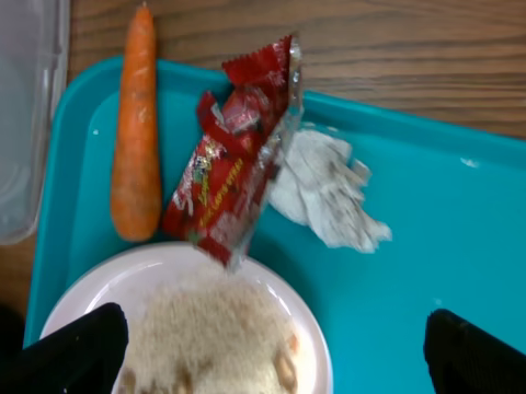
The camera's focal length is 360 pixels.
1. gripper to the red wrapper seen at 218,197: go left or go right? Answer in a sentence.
With the gripper as reference, the red wrapper seen at 218,197 sits to the left.
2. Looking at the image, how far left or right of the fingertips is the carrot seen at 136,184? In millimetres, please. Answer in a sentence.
The lateral shift required before the jaws line up with the carrot seen at 136,184 is 78 millimetres to the left.
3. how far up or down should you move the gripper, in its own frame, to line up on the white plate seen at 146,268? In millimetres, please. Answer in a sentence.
In the tool frame, the vertical correction needed to align with the white plate seen at 146,268 is 65 millimetres down.
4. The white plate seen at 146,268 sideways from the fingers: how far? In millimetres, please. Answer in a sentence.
Seen from the wrist camera, the white plate seen at 146,268 is offset from the fingertips by 81 millimetres to the left.
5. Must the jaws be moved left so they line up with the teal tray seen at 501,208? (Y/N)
N
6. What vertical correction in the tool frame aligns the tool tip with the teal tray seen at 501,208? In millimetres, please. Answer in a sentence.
For the arm to point straight at the teal tray seen at 501,208, its up/down shift in the gripper frame is 40 millimetres down.
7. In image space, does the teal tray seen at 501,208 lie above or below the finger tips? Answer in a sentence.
In the picture, the teal tray seen at 501,208 is above the finger tips.
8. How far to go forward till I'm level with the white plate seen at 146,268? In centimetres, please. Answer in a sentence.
The white plate seen at 146,268 lies ahead of the gripper tips, along the gripper axis, by 10.9 centimetres.
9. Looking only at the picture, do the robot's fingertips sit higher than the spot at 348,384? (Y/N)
Y.
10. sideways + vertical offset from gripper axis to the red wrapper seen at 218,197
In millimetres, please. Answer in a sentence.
The alignment correction needed for the red wrapper seen at 218,197 in the end effector's frame is 34 millimetres to the left and 22 millimetres down.
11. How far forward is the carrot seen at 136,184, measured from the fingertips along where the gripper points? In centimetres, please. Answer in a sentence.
For the fingertips to be even with the carrot seen at 136,184, the arm must advance 11.0 centimetres.
